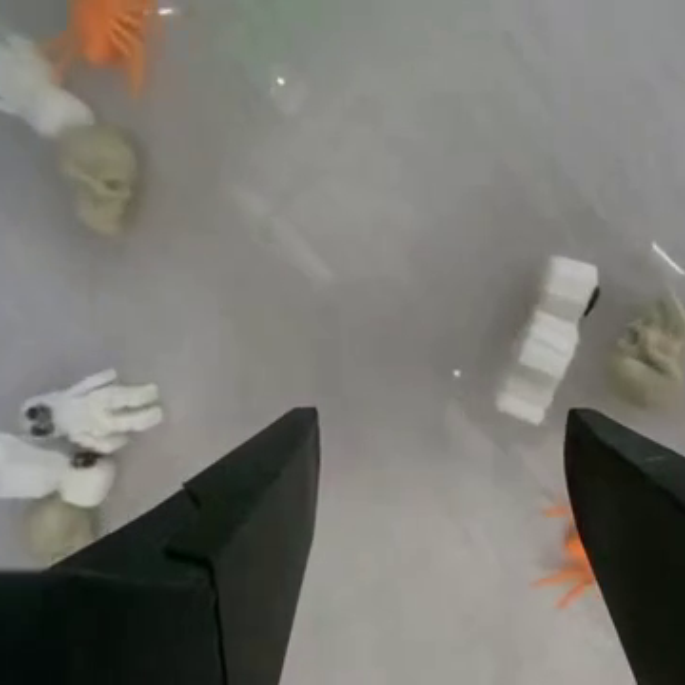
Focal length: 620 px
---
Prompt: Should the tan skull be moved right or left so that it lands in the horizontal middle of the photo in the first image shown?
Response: left

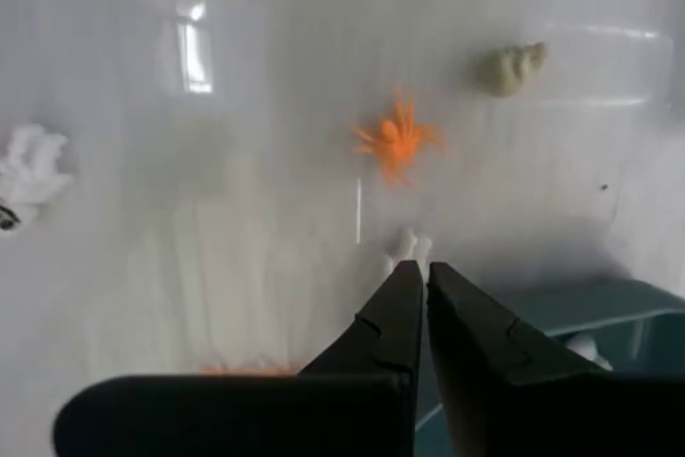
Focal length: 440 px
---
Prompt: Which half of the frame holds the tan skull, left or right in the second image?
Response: right

